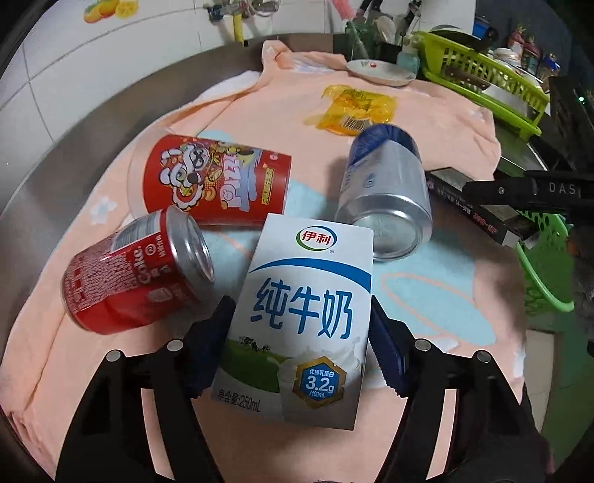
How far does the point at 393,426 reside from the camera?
9.7cm

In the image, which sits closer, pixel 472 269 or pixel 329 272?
pixel 329 272

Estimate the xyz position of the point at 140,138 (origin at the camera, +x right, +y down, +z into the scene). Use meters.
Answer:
(-0.217, -0.140, 0.236)

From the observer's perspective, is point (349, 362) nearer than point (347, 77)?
Yes

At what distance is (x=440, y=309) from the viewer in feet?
0.46

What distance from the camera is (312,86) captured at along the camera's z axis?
0.40 meters

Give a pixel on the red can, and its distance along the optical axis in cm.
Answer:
(137, 271), 9.9 cm

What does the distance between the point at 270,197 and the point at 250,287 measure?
0.07 meters

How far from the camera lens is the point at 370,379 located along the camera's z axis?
0.387ft

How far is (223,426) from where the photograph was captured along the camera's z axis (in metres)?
0.10

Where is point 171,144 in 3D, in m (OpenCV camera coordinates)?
(-0.093, -0.071, 0.139)

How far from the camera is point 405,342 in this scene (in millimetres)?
77

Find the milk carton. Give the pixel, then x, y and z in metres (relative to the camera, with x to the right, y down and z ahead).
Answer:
[297,312], at (-0.001, 0.032, 0.099)

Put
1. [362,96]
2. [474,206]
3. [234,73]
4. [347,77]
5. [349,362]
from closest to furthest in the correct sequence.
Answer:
[349,362]
[474,206]
[362,96]
[234,73]
[347,77]

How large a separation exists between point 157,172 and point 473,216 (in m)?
0.25

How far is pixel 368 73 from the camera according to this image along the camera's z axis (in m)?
0.45

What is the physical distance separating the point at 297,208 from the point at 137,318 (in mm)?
153

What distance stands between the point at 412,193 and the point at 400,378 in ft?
0.32

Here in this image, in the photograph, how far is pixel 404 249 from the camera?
0.463 feet
